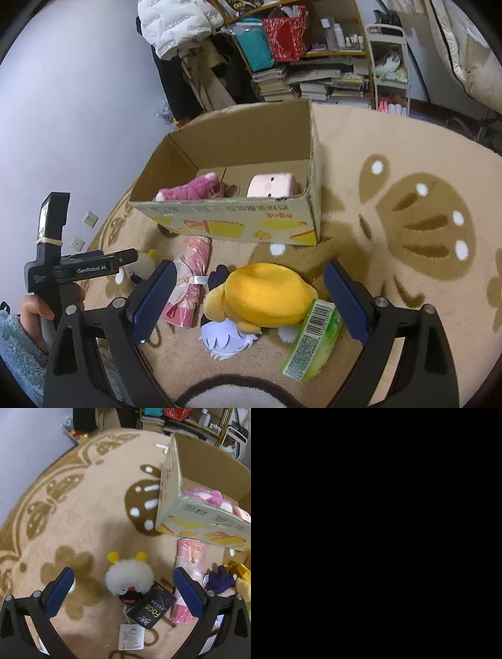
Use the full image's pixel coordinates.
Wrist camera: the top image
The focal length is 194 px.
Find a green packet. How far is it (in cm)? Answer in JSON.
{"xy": [313, 339], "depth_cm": 12.6}
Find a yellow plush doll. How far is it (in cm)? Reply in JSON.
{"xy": [263, 298], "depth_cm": 15.0}
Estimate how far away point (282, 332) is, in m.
0.18
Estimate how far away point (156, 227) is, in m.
0.35
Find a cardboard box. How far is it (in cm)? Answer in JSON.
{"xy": [232, 220], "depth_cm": 20.3}
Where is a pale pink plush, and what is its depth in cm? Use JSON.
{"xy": [271, 186], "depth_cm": 21.8}
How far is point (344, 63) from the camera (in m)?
0.70
